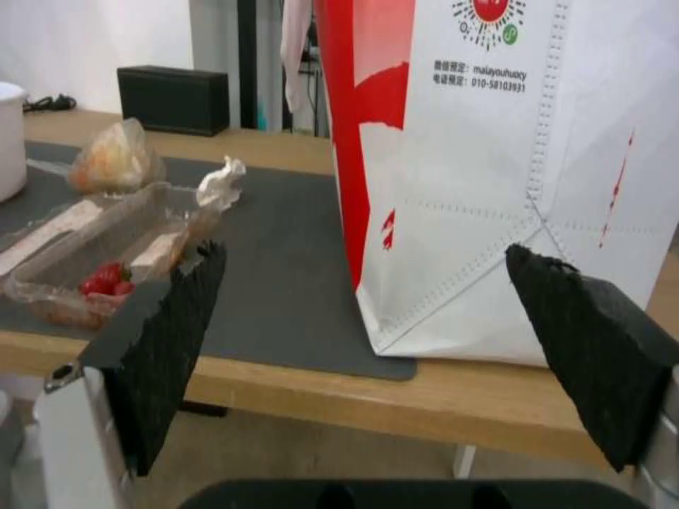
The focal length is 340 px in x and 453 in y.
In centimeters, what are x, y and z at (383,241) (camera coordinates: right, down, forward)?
(3.2, -0.7, 25.7)

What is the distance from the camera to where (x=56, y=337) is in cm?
27.0

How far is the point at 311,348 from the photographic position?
292 millimetres

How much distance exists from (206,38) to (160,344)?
97.7cm

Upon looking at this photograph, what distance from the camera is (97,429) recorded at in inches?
2.45

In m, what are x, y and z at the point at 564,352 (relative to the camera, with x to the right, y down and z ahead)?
(0.064, 0.021, 0.098)

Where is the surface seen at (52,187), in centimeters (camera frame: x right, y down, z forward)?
(-38.5, -6.7, 45.6)

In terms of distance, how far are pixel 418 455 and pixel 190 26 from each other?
45.14 inches

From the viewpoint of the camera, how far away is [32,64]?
892 millimetres

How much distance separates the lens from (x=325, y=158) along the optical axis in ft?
2.32

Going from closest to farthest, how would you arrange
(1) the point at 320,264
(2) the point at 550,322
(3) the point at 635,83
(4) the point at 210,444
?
(2) the point at 550,322, (3) the point at 635,83, (1) the point at 320,264, (4) the point at 210,444

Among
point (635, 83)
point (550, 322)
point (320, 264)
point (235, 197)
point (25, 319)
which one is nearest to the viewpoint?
point (550, 322)

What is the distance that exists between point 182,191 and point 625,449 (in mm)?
446

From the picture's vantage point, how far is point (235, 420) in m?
1.15

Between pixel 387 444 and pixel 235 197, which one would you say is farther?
pixel 387 444

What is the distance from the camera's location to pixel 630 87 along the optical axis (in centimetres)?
20.5

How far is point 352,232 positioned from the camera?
0.922 ft

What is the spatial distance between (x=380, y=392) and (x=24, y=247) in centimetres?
35.7

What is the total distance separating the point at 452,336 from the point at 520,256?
161 millimetres

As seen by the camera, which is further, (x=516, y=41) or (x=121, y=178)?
(x=121, y=178)

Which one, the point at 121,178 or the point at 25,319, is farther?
the point at 121,178

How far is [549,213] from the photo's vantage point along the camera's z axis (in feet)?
0.76

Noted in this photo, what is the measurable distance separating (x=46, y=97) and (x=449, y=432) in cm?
109.1
